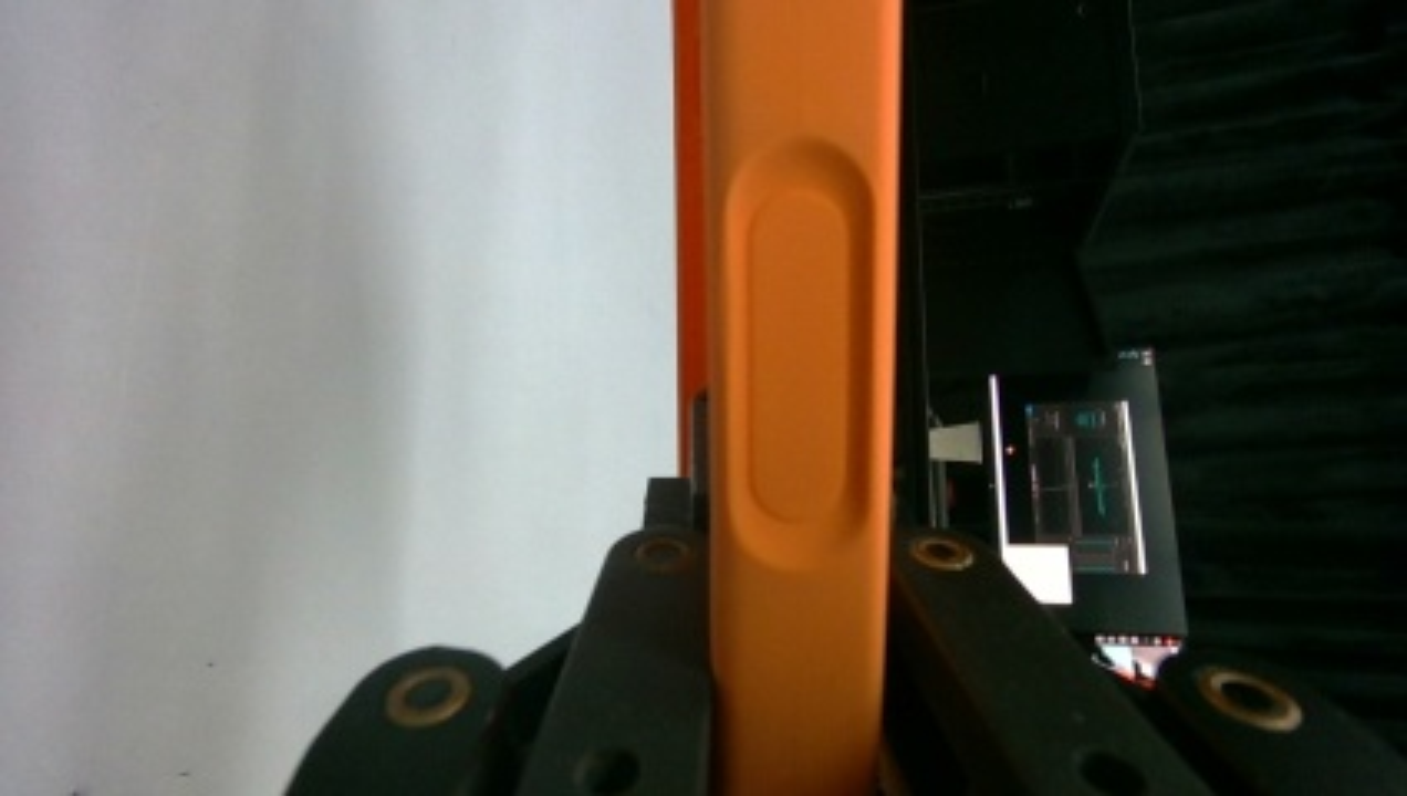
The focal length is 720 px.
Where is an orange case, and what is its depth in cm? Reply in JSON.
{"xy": [798, 58], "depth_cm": 4.4}
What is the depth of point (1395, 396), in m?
1.903
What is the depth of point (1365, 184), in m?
1.964
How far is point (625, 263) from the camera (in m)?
0.330
